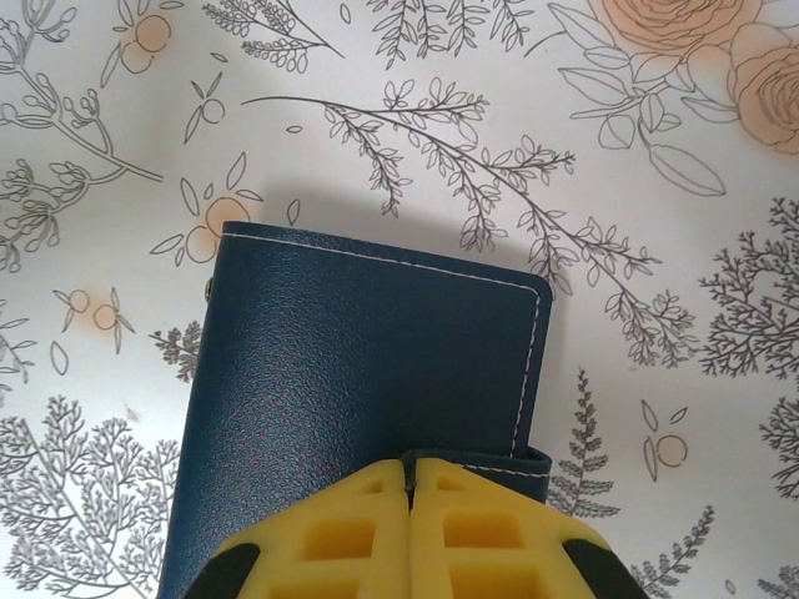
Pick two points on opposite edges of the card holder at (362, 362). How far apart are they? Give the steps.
Physical size ≈ 6.7 cm
Edges: (188, 407), (507, 456)
Size in pixels = √((507 − 188)² + (456 − 407)²) = 323 px
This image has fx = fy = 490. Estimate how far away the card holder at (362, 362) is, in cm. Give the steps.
Depth = focal length × physical size / size in pixels = 490 × 6.7 / 323 = 10.2 cm
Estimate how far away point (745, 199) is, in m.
0.117
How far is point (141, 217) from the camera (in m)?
0.132
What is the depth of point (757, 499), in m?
0.113
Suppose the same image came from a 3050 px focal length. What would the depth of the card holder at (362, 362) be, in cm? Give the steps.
Depth = focal length × physical size / size in pixels = 3050 × 6.7 / 323 = 63.3 cm
